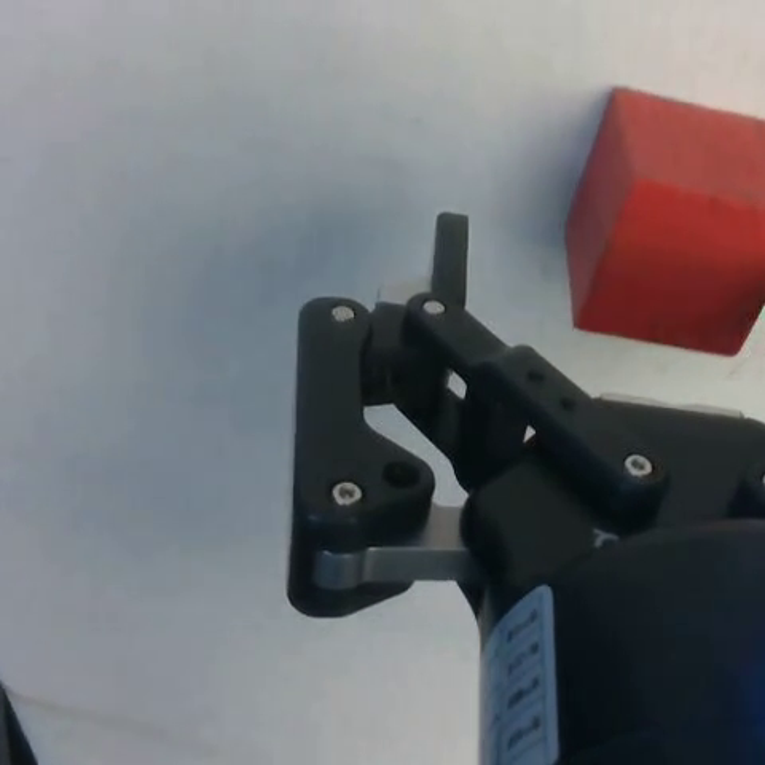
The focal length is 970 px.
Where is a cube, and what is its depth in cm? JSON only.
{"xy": [684, 219], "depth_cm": 24.3}
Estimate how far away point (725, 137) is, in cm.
26.6
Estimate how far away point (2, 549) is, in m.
0.405
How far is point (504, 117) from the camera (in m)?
0.280
